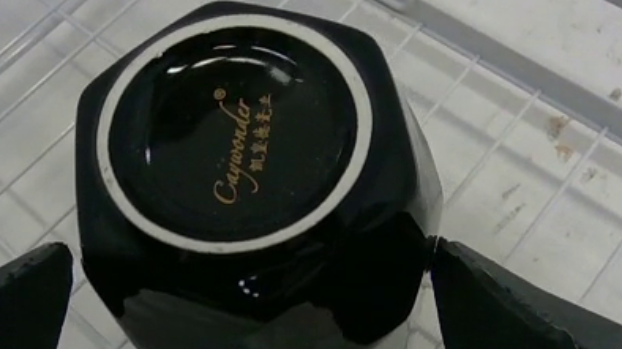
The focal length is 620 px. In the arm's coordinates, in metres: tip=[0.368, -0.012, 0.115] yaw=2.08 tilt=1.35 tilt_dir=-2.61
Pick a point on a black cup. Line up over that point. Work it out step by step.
Black cup: pixel (261, 191)
Spot straight below the gripper: (245, 291)
Error right in the image ~ 0.010 m
Error up in the image ~ -0.004 m
Image right, in the arm's axes = (cos(yaw), sin(yaw)) = (cos(2.08), sin(2.08)) = (-0.487, 0.873)
Image up, in the arm's axes = (-sin(yaw), cos(yaw)) = (-0.873, -0.487)
Move = error right * image right + error up * image up = 0.010 * (-0.487, 0.873) + (-0.004) * (-0.873, -0.487) = (-0.001, 0.011) m
Target = tip + move = (0.368, -0.012) + (-0.001, 0.011) = (0.367, -0.001) m
Distance to move = sqrt((-0.001)**2 + 0.011**2) = 0.011 m
Lined up to begin with (within 0.02 m)? 0.011 < 0.02, so yes
